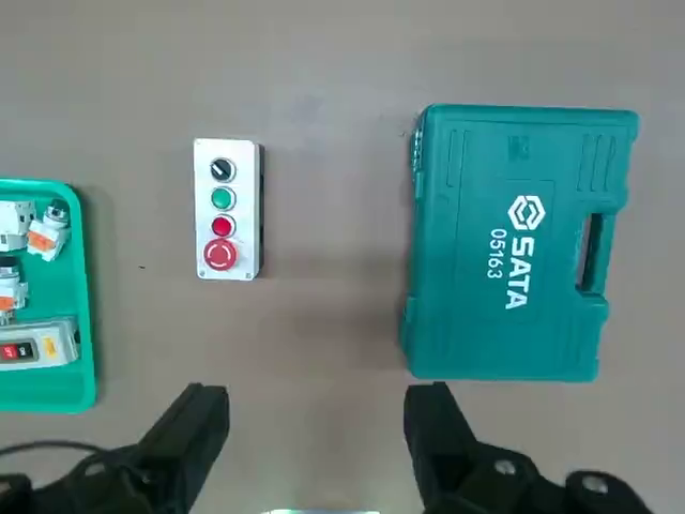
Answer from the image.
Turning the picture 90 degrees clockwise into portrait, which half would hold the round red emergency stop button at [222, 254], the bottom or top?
top
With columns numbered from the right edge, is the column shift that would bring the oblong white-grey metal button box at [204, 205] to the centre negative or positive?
negative
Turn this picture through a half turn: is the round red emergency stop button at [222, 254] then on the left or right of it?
right
